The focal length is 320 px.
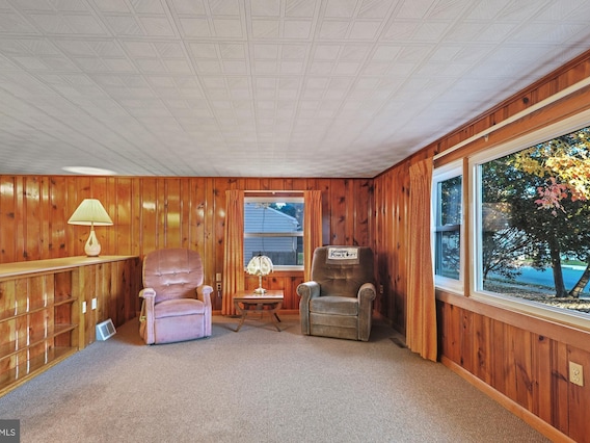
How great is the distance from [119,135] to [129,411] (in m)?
2.34

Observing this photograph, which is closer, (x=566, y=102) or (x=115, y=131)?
(x=566, y=102)

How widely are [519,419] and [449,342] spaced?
91 cm

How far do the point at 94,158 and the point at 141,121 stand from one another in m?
1.69

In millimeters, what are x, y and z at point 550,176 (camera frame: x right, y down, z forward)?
(1655, -294, 2188)

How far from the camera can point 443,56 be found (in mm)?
1748

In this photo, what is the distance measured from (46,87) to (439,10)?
2290mm

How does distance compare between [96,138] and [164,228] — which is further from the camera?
[164,228]

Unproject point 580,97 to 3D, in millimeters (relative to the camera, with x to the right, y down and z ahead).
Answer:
(1533, -669, 1820)

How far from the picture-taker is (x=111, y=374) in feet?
9.20

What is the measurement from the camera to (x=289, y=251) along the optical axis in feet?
17.6

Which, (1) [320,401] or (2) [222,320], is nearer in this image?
(1) [320,401]

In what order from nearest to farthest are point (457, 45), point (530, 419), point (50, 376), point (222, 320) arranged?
1. point (457, 45)
2. point (530, 419)
3. point (50, 376)
4. point (222, 320)

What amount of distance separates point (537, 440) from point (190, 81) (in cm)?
302

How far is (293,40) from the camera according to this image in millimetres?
1571

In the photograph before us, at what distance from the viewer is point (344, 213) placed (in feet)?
17.6

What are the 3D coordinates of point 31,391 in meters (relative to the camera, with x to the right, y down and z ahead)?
(-2.08, 1.34, 2.46)

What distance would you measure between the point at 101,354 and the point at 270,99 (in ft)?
10.2

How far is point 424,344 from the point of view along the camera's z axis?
3.28m

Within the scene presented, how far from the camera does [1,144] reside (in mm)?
3176

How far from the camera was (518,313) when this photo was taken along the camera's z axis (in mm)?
2289

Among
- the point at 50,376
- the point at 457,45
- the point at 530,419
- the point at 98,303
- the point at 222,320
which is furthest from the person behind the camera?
the point at 222,320

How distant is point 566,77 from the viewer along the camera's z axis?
6.24ft
